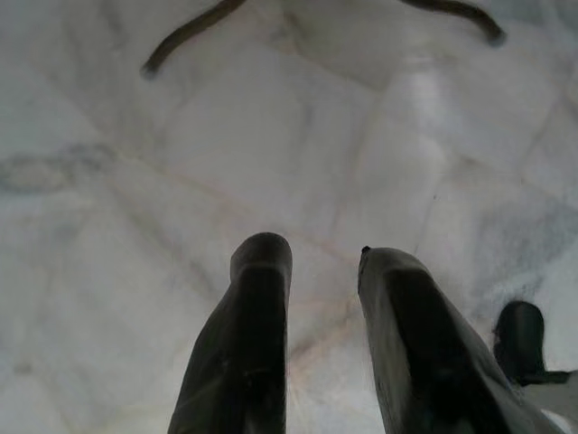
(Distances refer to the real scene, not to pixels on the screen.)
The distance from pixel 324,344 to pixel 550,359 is 38.7 centimetres.
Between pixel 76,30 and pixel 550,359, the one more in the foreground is pixel 550,359.
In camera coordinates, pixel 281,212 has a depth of 66.7 centimetres.
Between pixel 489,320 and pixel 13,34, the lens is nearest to pixel 489,320.
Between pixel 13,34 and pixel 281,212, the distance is 77.9 centimetres.
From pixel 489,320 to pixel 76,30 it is 105.6 centimetres.
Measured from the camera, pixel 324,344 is 64.7 centimetres away.
